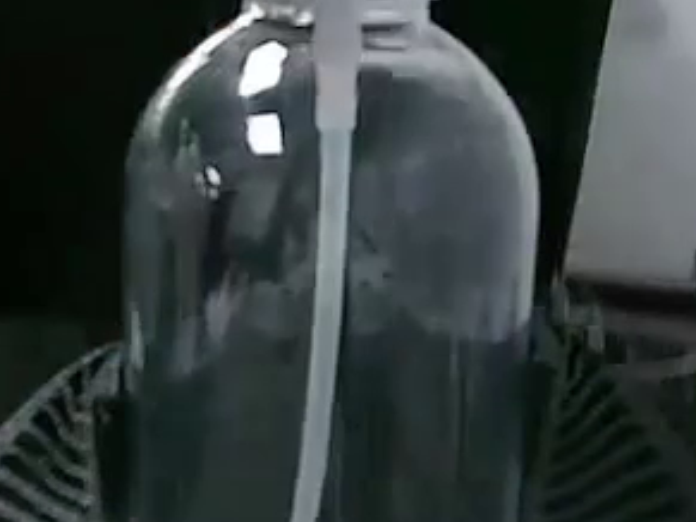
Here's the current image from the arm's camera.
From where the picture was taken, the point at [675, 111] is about 166.3 centimetres away.
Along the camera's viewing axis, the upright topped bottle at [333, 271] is 10.2 centimetres out.
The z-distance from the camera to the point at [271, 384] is 10.5 centimetres.
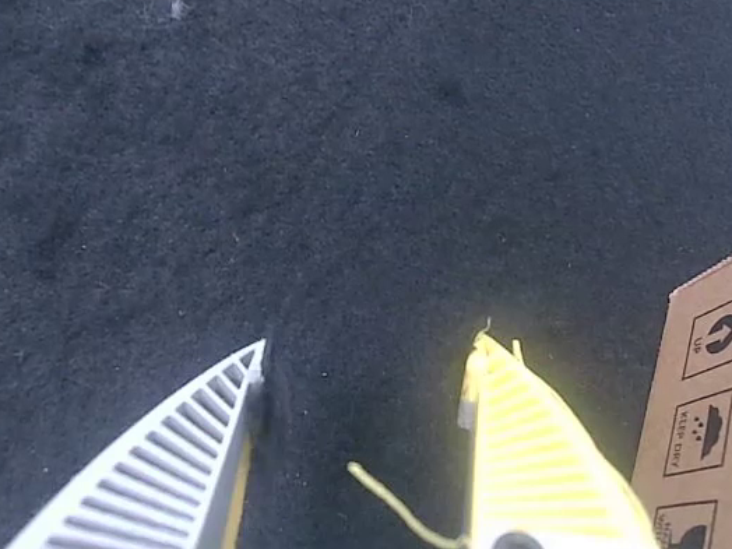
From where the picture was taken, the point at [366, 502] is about 17.8 centimetres away.
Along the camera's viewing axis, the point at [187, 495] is 8.7 centimetres out.
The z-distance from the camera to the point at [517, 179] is 23.8 centimetres.
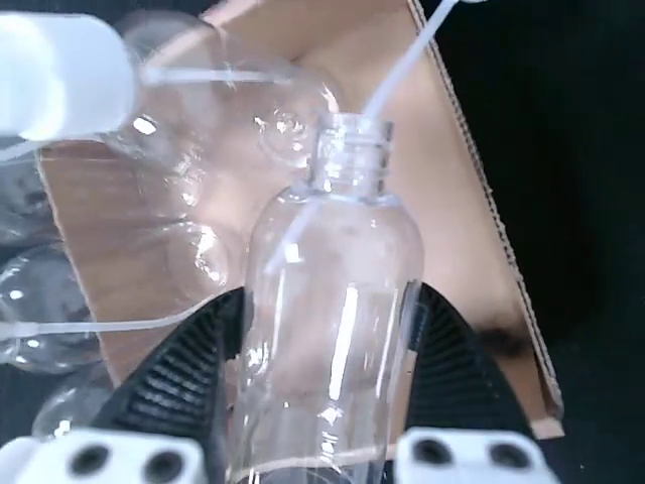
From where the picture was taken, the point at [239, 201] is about 21.3 centimetres away.
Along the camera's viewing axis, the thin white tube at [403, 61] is 17.2 centimetres out.
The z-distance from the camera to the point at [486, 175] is 17.3 centimetres.
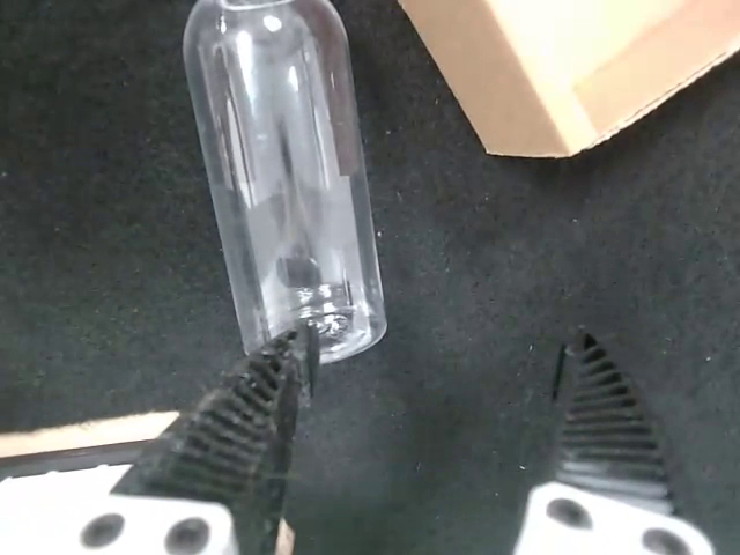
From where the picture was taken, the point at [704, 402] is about 21.1 centimetres away.
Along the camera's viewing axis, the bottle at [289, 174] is 13.6 centimetres out.
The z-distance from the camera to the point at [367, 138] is 17.0 centimetres.
